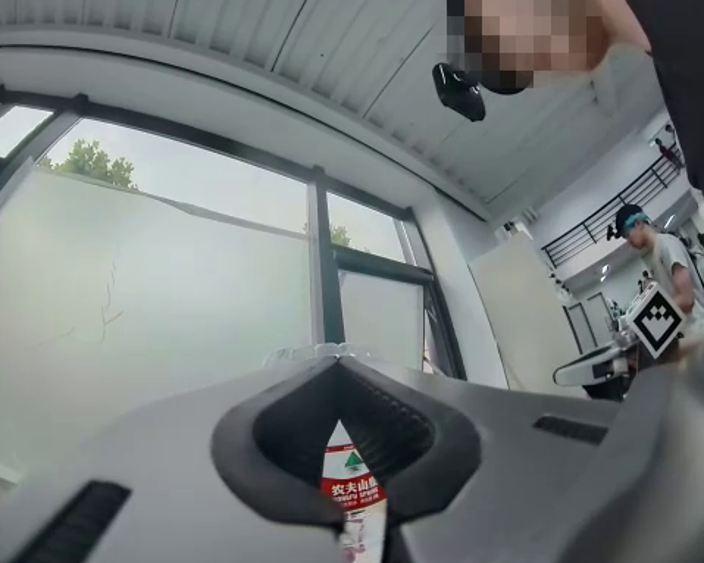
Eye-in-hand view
Kindly provide the distance between the spot at 166,296 and the spot at 319,66.
[A] 307 cm [B] 153 cm
=> [B]
Estimate the distance that separates the spot at 205,122 and the spot at 225,133.
[A] 8 cm [B] 4 cm [C] 25 cm [D] 14 cm
=> [D]
Estimate the distance from the camera to the spot at 225,133.
[A] 149 cm [B] 101 cm
=> [B]
Based on this photo, what's the distance between the spot at 475,332 and the spot at 299,249?
[A] 84 cm [B] 118 cm
=> [B]
